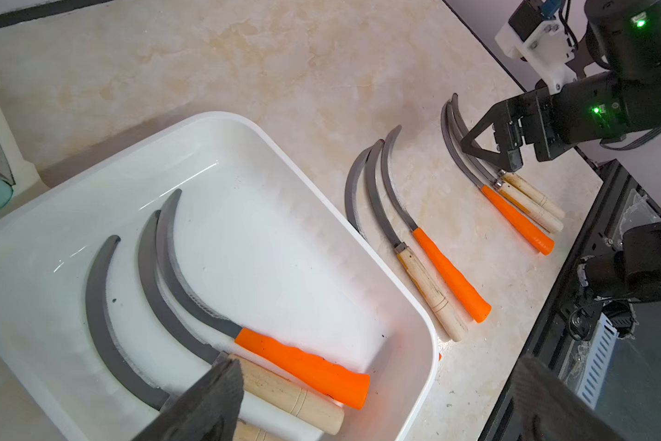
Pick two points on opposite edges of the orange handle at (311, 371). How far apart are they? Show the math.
Physical size: about 14.3 cm
Opposite edges: (235, 343), (367, 393)
Size in the image = sqrt((367 - 235)^2 + (393 - 343)^2) = 141 px
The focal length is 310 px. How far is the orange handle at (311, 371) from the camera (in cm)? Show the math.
Depth = focal length * physical size / size in the image = 310 * 14.3 / 141 = 31.4 cm
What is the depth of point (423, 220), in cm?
45.8
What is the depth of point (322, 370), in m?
0.322
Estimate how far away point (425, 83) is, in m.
0.566
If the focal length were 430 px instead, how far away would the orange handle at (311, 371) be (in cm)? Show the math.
Depth = focal length * physical size / size in the image = 430 * 14.3 / 141 = 43.6 cm
